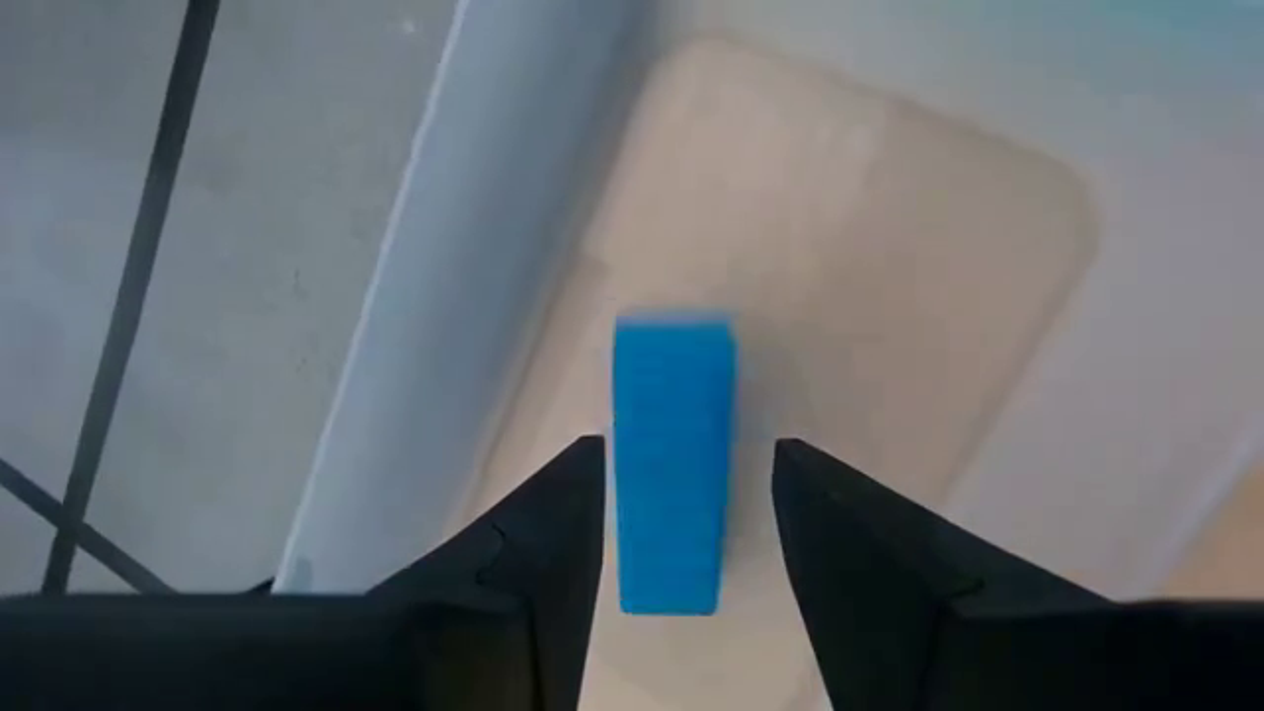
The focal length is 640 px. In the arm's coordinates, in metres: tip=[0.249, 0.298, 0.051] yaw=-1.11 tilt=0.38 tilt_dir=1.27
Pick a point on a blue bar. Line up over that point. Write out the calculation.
Blue bar: pixel (672, 465)
Going straight down, the gripper lands at: (719, 444)
Offset right in the picture ≈ -0.010 m
Offset up in the picture ≈ -0.005 m
Picture right, in the arm's axes = (cos(yaw), sin(yaw)) = (cos(-1.11), sin(-1.11)) = (0.445, -0.896)
Picture up, in the arm's axes = (-sin(yaw), cos(yaw)) = (0.896, 0.445)
Move = offset right · picture right + offset up · picture up = -0.010 · (0.445, -0.896) + (-0.005) · (0.896, 0.445) = (-0.009, 0.007) m
Goal = tip + move = (0.249, 0.298) + (-0.009, 0.007) = (0.240, 0.305) m
Length of the move = √((-0.009)² + 0.007²) = 0.011 m
Lined up already (within 0.02 m)? 0.011 < 0.02, so yes
